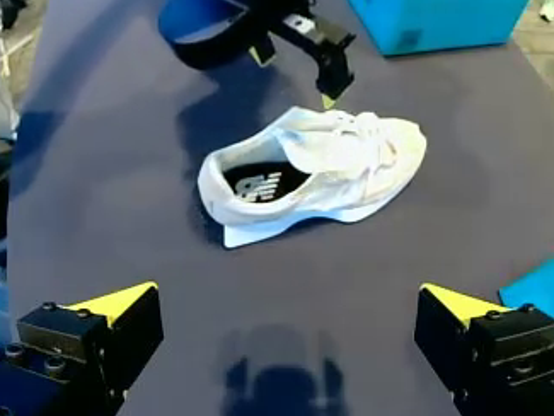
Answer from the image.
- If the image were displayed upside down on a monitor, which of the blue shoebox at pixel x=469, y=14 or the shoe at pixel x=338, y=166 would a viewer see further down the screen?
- the blue shoebox
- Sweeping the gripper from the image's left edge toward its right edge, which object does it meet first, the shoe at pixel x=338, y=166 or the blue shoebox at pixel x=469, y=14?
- the shoe
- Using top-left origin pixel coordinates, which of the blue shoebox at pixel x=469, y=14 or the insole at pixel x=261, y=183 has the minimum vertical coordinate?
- the blue shoebox
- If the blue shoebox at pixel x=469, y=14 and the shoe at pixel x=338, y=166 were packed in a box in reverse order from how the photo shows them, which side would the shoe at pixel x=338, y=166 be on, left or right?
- right
